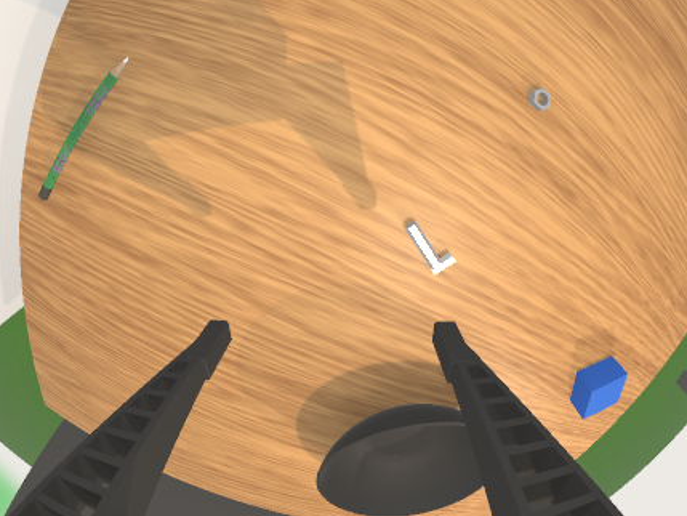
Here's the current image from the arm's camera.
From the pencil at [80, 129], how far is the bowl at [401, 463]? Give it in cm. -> Approximately 40.1 centimeters
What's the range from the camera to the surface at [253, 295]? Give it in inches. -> Approximately 8.5 inches
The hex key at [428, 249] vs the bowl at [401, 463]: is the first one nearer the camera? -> Yes
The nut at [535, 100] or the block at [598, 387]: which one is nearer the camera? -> The nut
